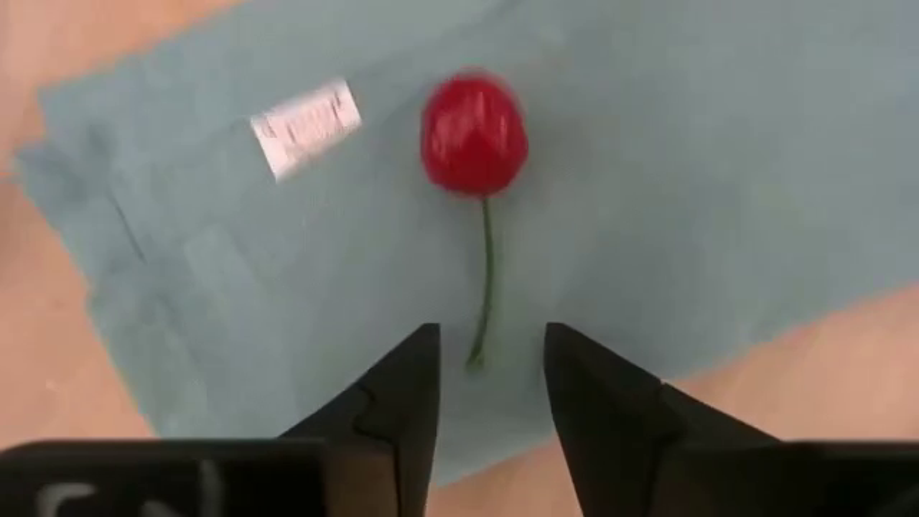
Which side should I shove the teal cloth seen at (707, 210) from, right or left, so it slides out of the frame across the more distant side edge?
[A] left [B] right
B
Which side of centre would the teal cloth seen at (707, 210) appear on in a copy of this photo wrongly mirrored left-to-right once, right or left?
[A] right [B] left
B
